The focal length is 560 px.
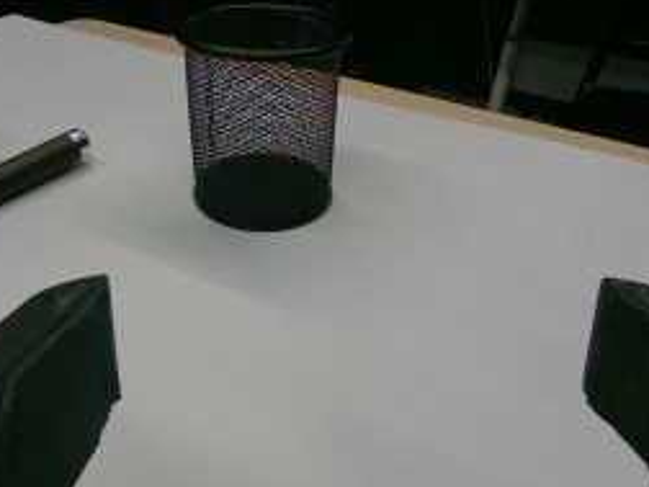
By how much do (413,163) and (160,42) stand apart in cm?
39.0

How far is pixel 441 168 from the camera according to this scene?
38.4cm

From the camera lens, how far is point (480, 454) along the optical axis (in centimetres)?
20.3

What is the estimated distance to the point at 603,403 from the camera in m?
0.09

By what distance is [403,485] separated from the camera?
191 millimetres

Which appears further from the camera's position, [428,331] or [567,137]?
[567,137]

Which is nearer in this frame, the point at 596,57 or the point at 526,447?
the point at 526,447

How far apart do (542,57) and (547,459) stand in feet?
5.34

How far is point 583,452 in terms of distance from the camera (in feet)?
0.68

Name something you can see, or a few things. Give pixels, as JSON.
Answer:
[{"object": "upright black mesh cup", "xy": [263, 114]}]

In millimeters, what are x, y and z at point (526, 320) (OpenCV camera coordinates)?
(94, 36, 265)

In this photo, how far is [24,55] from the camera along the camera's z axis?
510 millimetres

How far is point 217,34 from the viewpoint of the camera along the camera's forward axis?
0.974 ft

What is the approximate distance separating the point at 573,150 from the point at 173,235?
0.963 ft

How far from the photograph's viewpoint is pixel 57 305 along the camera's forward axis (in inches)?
3.14

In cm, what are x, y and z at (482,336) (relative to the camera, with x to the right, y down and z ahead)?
(7.1, 4.2, 25.4)

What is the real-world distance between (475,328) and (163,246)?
0.16 m

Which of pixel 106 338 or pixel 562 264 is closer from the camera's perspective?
pixel 106 338
